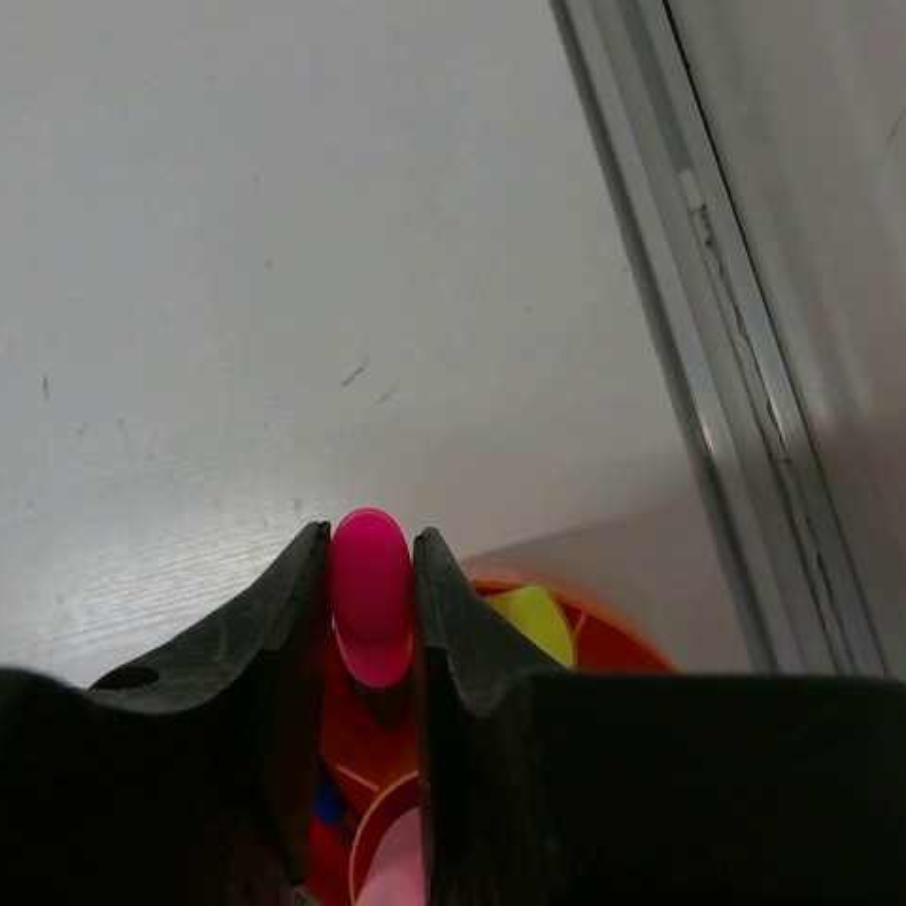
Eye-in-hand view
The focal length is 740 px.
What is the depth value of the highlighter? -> About 13.6 centimeters.
